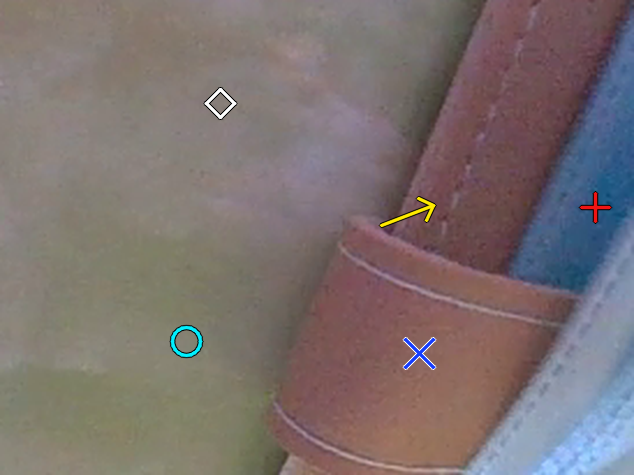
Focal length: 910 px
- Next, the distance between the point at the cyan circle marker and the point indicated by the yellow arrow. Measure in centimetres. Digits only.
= 2.7
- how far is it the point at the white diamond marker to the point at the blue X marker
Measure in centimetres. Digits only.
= 2.9
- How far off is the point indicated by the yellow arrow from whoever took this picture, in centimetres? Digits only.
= 9.0
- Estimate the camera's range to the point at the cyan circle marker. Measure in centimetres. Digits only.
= 9.0
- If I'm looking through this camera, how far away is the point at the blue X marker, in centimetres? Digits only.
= 8.2
